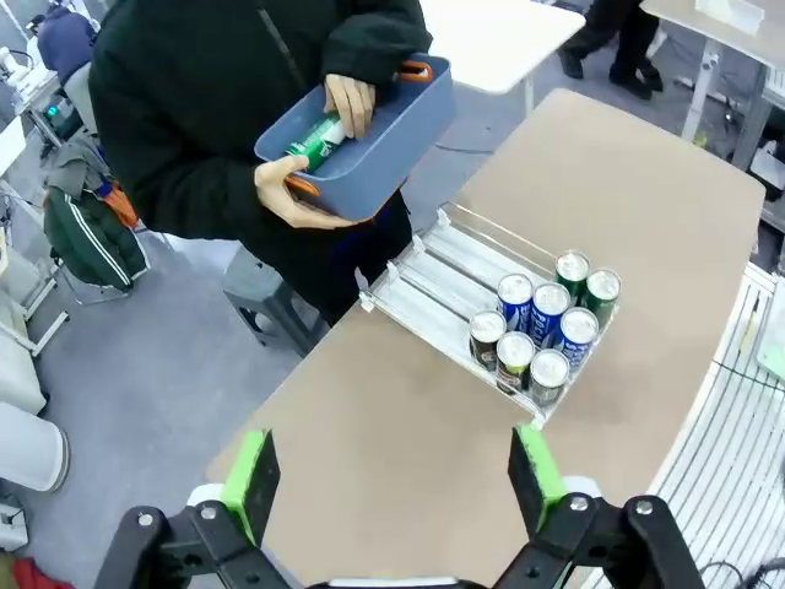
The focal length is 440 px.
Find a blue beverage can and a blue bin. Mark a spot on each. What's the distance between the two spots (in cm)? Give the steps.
Blue beverage can: at (516, 288), depth ≈ 60.1 cm
Blue bin: at (363, 172), depth ≈ 52.3 cm
Offset in the image plane ≈ 25.2 cm
Depth offset = 60.1 − 52.3 = 7.8 cm
Total distance = √(offset in the image plane² + depth offset²) = √(25.2² + 7.8²) = 26.4 cm
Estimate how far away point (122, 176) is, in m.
0.591
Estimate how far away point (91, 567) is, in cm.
141.3
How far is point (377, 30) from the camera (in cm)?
58.6
